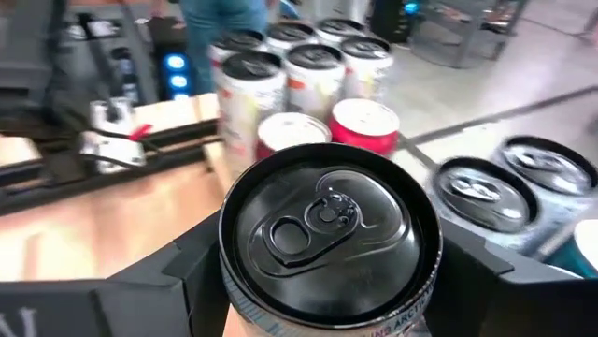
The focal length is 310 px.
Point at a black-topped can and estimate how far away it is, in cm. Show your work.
Pixel: (331, 238)
Endpoints: (220, 240), (441, 240)
Apparent span = 441 − 220 = 221 px
Actual span ≈ 5.7 cm
Depth = focal length × actual span / apparent span = 310 × 5.7 / 221 = 8.0 cm
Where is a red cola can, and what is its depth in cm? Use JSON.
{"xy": [290, 129], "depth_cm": 24.6}
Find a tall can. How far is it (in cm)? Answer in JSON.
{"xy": [366, 51], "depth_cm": 30.1}
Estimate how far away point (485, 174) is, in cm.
17.2
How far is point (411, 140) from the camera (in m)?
1.964
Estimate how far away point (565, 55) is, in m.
3.225
